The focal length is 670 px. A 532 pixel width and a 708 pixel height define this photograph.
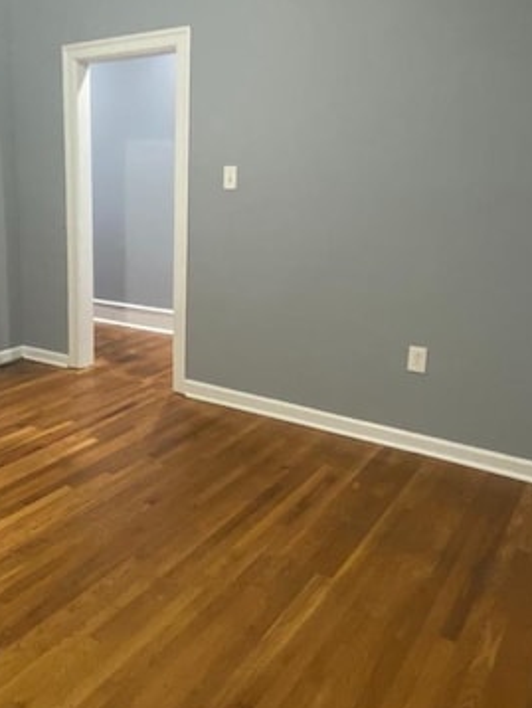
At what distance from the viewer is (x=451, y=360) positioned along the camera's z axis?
10.6 ft

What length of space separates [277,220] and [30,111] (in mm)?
1826

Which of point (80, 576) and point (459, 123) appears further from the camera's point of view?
point (459, 123)

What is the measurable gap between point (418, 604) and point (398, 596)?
0.06 metres

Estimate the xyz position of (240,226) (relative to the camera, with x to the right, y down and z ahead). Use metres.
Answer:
(-0.16, -0.68, 3.53)

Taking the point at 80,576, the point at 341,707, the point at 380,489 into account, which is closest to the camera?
the point at 341,707

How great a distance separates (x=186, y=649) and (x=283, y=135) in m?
2.39

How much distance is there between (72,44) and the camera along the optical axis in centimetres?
369

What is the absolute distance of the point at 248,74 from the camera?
3.32 meters

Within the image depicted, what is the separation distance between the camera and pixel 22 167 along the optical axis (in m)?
4.06

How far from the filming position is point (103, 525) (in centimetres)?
248

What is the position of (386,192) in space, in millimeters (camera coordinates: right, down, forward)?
(515, -751, 3185)

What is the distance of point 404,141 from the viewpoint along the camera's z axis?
3105 millimetres

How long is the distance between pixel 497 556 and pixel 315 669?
3.02 feet

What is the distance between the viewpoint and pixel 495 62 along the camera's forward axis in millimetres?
2882

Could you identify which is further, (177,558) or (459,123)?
(459,123)

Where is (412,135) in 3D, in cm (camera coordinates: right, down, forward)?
(61, -98, 308)

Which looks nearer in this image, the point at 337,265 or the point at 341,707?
the point at 341,707

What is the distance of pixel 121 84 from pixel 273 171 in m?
2.40

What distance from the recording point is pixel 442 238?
312cm

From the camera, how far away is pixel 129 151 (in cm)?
518

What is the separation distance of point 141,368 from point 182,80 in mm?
1849

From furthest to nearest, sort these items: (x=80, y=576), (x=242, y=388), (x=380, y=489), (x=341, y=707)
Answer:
(x=242, y=388)
(x=380, y=489)
(x=80, y=576)
(x=341, y=707)
